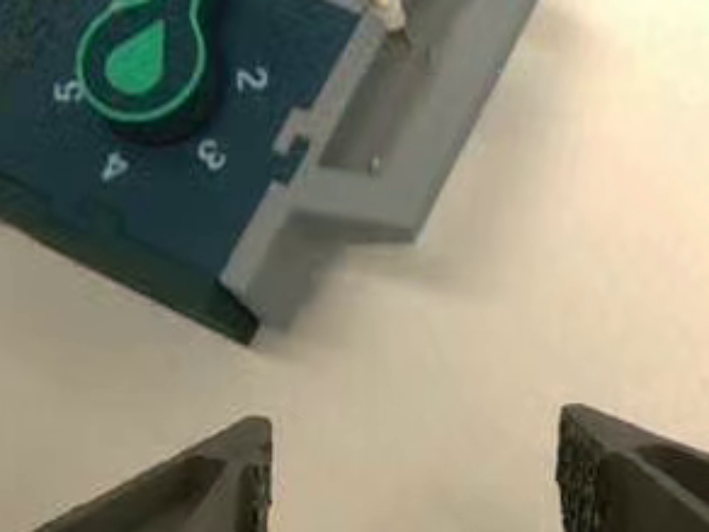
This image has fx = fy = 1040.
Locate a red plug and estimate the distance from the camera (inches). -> I can't see the red plug here.
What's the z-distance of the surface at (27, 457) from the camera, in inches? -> 16in
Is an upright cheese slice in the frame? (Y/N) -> N
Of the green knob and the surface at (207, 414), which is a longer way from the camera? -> the surface at (207, 414)
